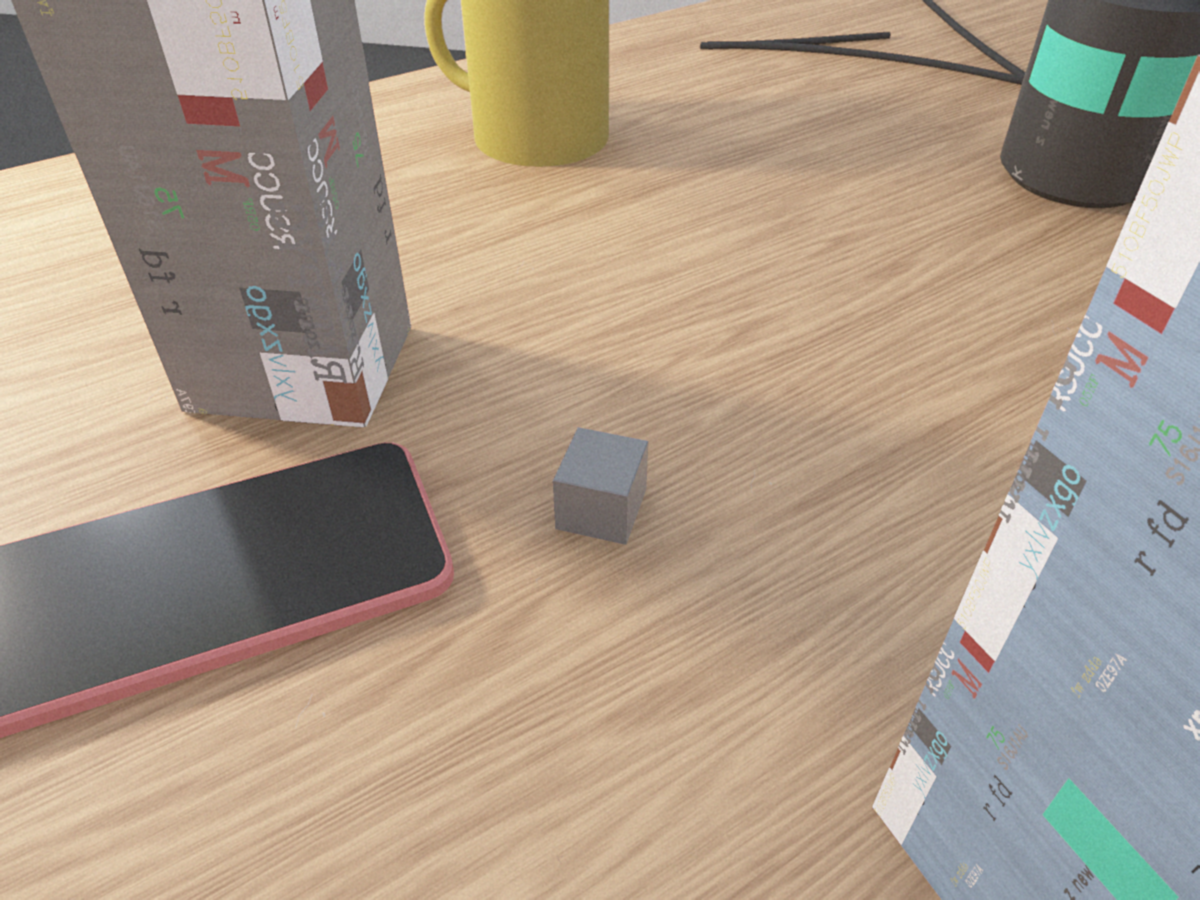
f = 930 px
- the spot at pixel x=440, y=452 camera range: 35 cm
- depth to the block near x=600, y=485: 30 cm
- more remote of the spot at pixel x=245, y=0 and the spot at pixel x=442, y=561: The spot at pixel x=442, y=561
